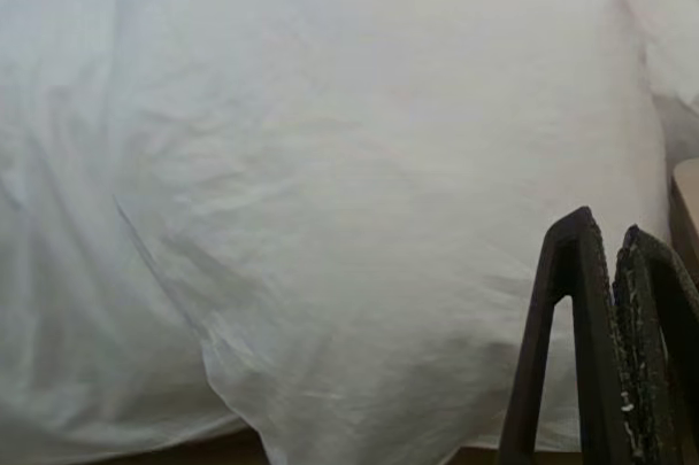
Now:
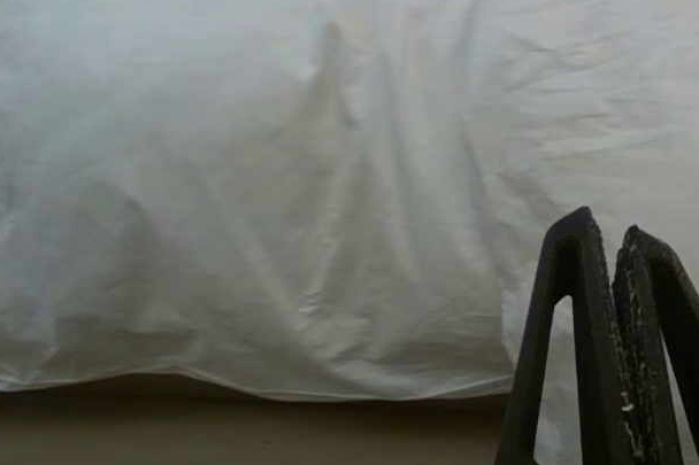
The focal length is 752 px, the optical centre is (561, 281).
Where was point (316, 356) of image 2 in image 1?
[47, 426]
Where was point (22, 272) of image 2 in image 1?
out of view
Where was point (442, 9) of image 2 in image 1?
[85, 87]
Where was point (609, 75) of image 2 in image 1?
[237, 136]
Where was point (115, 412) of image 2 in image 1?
out of view
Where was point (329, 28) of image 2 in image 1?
out of view
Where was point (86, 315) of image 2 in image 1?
out of view
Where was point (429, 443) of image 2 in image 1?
out of view
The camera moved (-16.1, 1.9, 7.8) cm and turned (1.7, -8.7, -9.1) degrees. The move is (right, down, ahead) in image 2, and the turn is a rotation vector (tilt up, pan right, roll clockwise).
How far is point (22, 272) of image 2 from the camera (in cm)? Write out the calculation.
In image 1: out of view, so can't triangulate
Depth by eye: about 63.3 cm
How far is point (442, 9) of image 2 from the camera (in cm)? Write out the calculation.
In image 1: (85, 87)
Lens distortion: small
With the camera's turn undone = (85, 87) rotated by (-1.7, 8.7, 9.1) degrees = (265, 66)
Disparity in x = 265 - 442 = -177 px
Pixels from centre = 265 - 561 = -296 px
Depth = (focal length * move right - pixels from centre * move ahead) / disparity = (752 * (-16.1) - (-296) * 7.8) / (-177) = (-12107.2 - (-2308.8)) / (-177) = -9798.4 / (-177) = 55.4 cm
